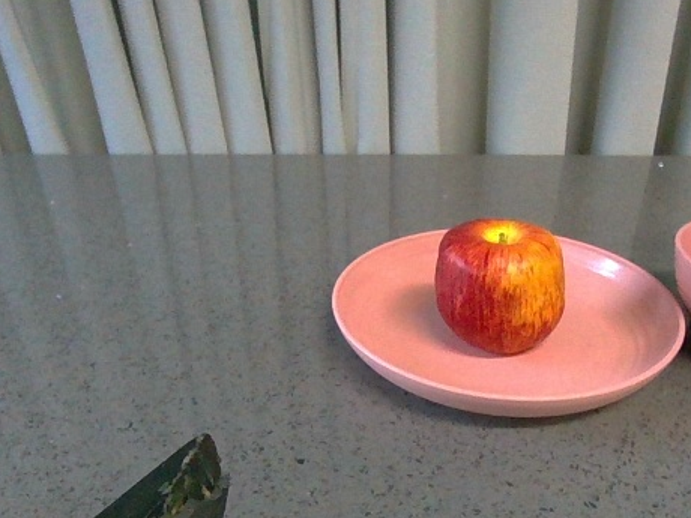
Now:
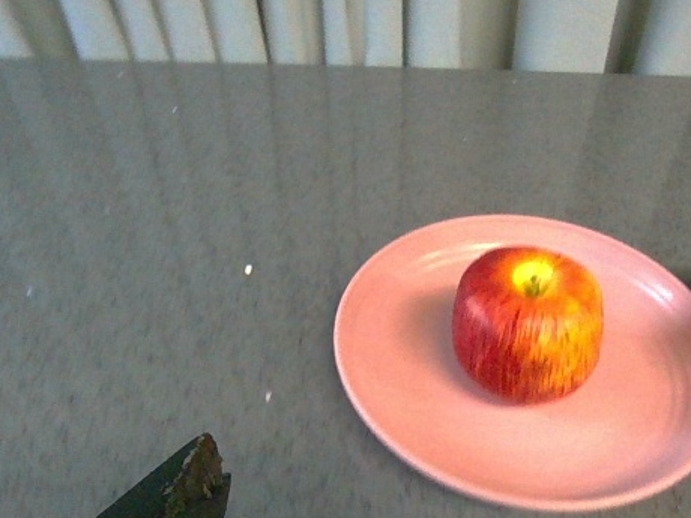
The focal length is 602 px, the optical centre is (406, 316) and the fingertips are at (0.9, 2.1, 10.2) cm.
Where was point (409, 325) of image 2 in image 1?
[399, 308]
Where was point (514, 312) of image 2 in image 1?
[484, 252]
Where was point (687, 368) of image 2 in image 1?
[646, 326]
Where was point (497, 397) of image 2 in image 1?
[479, 349]
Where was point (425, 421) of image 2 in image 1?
[416, 359]
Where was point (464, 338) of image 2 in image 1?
[445, 284]
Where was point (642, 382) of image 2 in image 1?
[607, 339]
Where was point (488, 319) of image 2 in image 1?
[463, 260]
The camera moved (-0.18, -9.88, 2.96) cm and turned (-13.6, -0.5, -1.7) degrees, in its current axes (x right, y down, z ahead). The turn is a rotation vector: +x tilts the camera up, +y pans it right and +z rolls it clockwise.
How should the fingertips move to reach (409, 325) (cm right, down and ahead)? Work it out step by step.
In image 1: (399, 308)
Lens distortion: small
Without the rotation = (399, 308) rotated by (13.6, 0.5, 1.7) degrees = (407, 162)
Shift in y = 162 - 325 = -163 px
Pixels from centre = 162 - 316 = -154 px
Depth = (focal length × move down - pixels from centre × move ahead) / shift = (602 × (-9.88) - (-154) × 2.96) / (-163) = (-5947.76 - (-455.84)) / (-163) = -5491.92 / (-163) = 33.7 cm
Right of the camera = (x - centre x) × depth / focal length = (409 - 406) × 33.7 / 602 = 0.2 cm
Down from the camera = (y - centre y) × depth / focal length = (325 - 316) × 33.7 / 602 = 0.5 cm
Offset = (right, down, depth) - fingertips = (0.2, 0.5, 33.7) - (0.9, 2.1, 10.2) = (-0.7, -1.6, 23.5) cm
Between the fingers? no
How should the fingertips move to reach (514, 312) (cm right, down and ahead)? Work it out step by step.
In image 1: (484, 252)
Lens distortion: small
Without the rotation = (484, 252) rotated by (13.6, 0.5, 1.7) degrees = (498, 103)
Shift in y = 103 - 312 = -209 px
Pixels from centre = 103 - 316 = -213 px
Depth = (focal length × move down - pixels from centre × move ahead) / shift = (602 × (-9.88) - (-213) × 2.96) / (-209) = (-5947.76 - (-630.48)) / (-209) = -5317.28 / (-209) = 25.4 cm
Right of the camera = (x - centre x) × depth / focal length = (514 - 406) × 25.4 / 602 = 4.6 cm
Down from the camera = (y - centre y) × depth / focal length = (312 - 316) × 25.4 / 602 = -0.2 cm
Offset = (right, down, depth) - fingertips = (4.6, -0.2, 25.4) - (0.9, 2.1, 10.2) = (3.7, -2.3, 15.2) cm
Between the fingers? no
